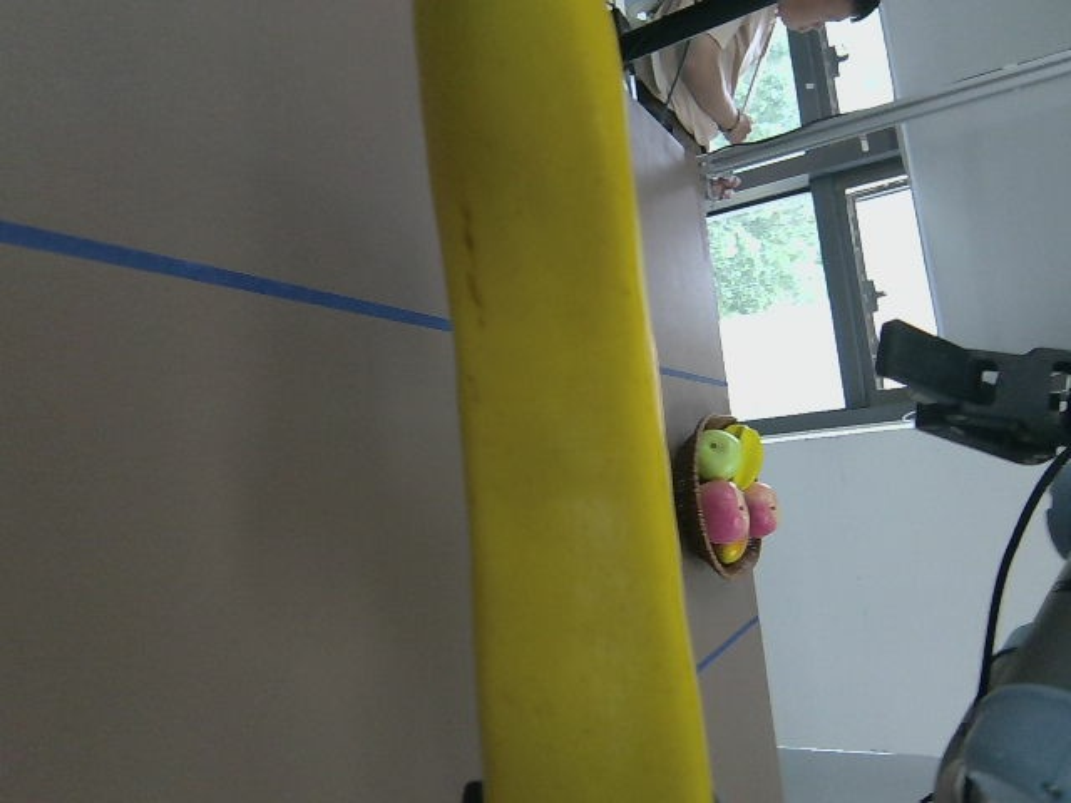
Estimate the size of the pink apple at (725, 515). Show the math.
Real size ≈ 8.0 cm
Edges: (717, 481), (732, 541)
Size in pixels = √((732 - 717)² + (541 - 481)²) = 62 px
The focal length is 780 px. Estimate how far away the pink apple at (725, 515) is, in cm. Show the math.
Depth = focal length × real size / size in pixels = 780 × 8.0 / 62 = 100.6 cm
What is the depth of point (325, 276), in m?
0.510
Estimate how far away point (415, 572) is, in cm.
54.9
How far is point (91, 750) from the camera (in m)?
0.340
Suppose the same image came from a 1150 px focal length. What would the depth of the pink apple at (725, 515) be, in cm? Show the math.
Depth = focal length × real size / size in pixels = 1150 × 8.0 / 62 = 148.4 cm
